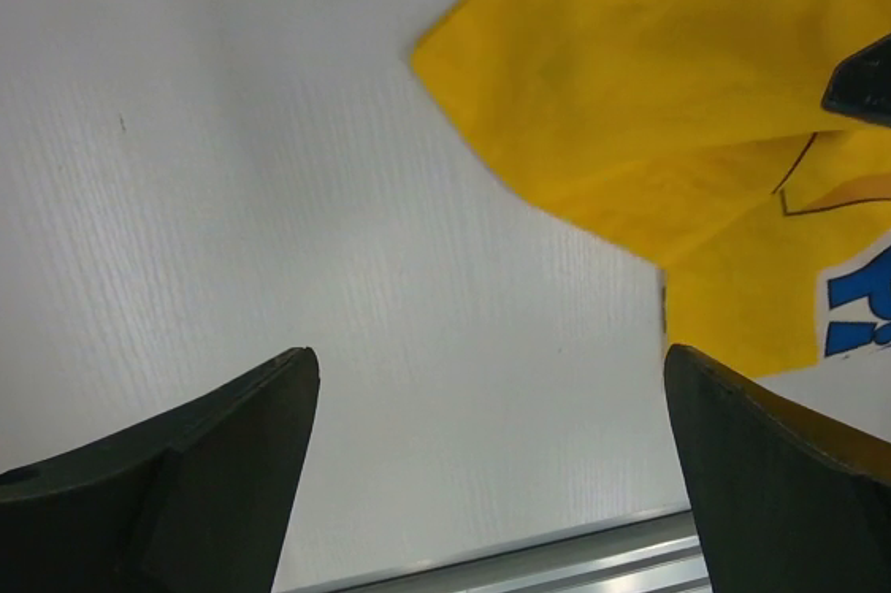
What's the distance from the claw tips to the yellow cloth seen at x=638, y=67? -> 20.2 centimeters
